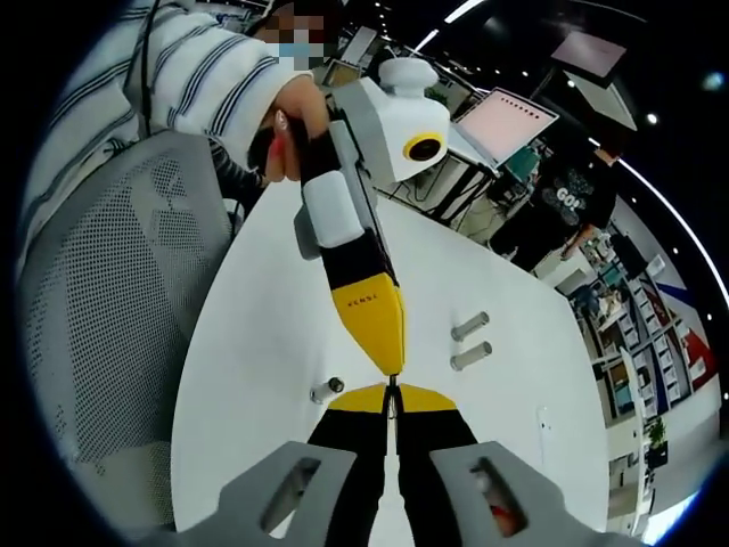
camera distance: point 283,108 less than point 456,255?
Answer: yes
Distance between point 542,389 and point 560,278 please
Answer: 329.2 cm
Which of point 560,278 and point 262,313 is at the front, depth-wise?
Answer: point 262,313
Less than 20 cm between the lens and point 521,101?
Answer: no
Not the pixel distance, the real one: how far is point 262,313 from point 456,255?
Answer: 41.4 cm
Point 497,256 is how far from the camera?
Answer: 63.7 cm
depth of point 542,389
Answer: 40.4 cm
